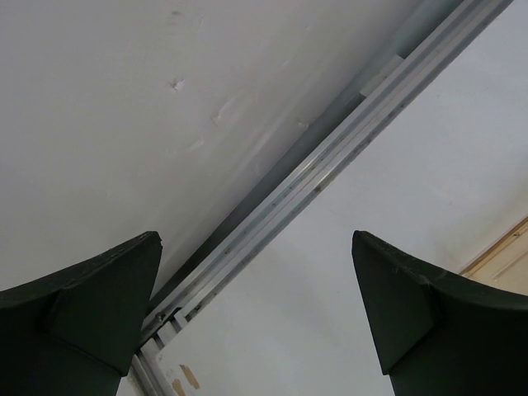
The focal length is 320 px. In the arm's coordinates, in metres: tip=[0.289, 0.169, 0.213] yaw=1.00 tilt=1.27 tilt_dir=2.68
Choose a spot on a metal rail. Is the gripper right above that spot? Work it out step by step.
Metal rail: pixel (331, 166)
Going straight down, the gripper lands at: (322, 284)
Offset right in the picture ≈ 0.018 m
Offset up in the picture ≈ 0.133 m
Picture right, in the arm's axes = (cos(yaw), sin(yaw)) = (cos(1.00), sin(1.00)) = (0.540, 0.841)
Picture up, in the arm's axes = (-sin(yaw), cos(yaw)) = (-0.841, 0.540)
Move = offset right × picture right + offset up × picture up = 0.018 × (0.540, 0.841) + 0.133 × (-0.841, 0.540) = (-0.102, 0.087) m
Target = tip + move = (0.289, 0.169) + (-0.102, 0.087) = (0.187, 0.256) m
Length of the move = √((-0.102)² + 0.087²) = 0.134 m
Lined up (within 0.02 m)? 0.134 ≥ 0.02, so no
